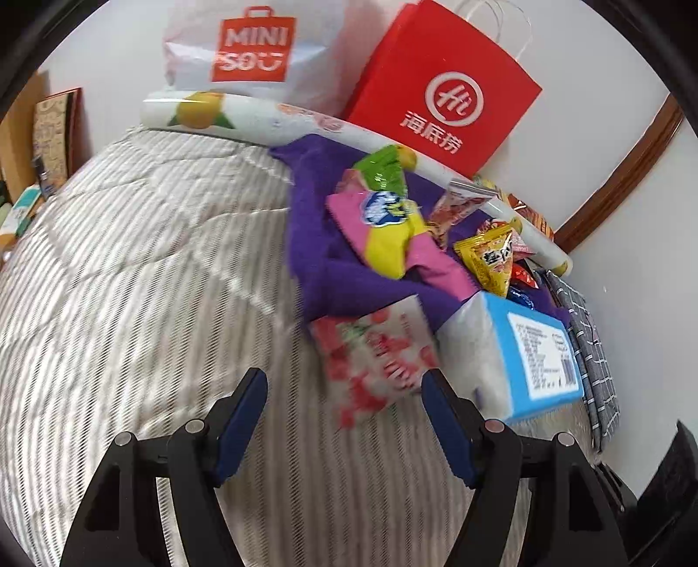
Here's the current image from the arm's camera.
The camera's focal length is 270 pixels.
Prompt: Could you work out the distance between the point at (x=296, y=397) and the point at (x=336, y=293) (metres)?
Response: 0.061 m

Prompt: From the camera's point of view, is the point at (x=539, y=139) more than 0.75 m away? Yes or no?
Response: No

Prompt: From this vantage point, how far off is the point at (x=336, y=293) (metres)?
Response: 0.150 m

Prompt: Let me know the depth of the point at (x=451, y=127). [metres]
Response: 0.298 m

